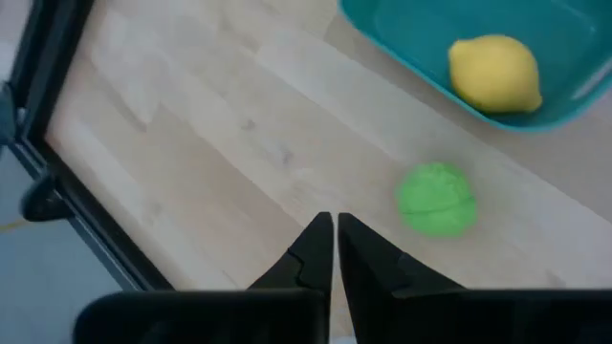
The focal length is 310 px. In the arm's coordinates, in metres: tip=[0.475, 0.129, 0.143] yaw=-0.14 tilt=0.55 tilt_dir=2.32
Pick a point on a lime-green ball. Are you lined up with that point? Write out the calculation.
Lime-green ball: pixel (436, 204)
Spot straight below the gripper: (395, 201)
Error right in the picture ≈ 0.026 m
Error up in the picture ≈ 0.001 m
Picture right, in the arm's axes = (cos(yaw), sin(yaw)) = (cos(-0.14), sin(-0.14)) = (0.990, -0.140)
Picture up, in the arm's axes = (-sin(yaw), cos(yaw)) = (0.140, 0.990)
Move = error right · picture right + error up · picture up = 0.026 · (0.990, -0.140) + 0.001 · (0.140, 0.990) = (0.026, -0.003) m
Goal = tip + move = (0.475, 0.129) + (0.026, -0.003) = (0.501, 0.126) m
Distance to move = √(0.026² + (-0.003)²) = 0.026 m
Lined up (within 0.02 m)? 0.026 ≥ 0.02, so no
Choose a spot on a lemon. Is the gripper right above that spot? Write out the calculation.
Lemon: pixel (493, 65)
Spot straight below the gripper: (395, 201)
Error right in the picture ≈ 0.057 m
Error up in the picture ≈ 0.081 m
Picture right, in the arm's axes = (cos(yaw), sin(yaw)) = (cos(-0.14), sin(-0.14)) = (0.990, -0.140)
Picture up, in the arm's axes = (-sin(yaw), cos(yaw)) = (0.140, 0.990)
Move = error right · picture right + error up · picture up = 0.057 · (0.990, -0.140) + 0.081 · (0.140, 0.990) = (0.068, 0.072) m
Goal = tip + move = (0.475, 0.129) + (0.068, 0.072) = (0.543, 0.201) m
Distance to move = √(0.068² + 0.072²) = 0.099 m
Lined up (within 0.02 m)? 0.099 ≥ 0.02, so no
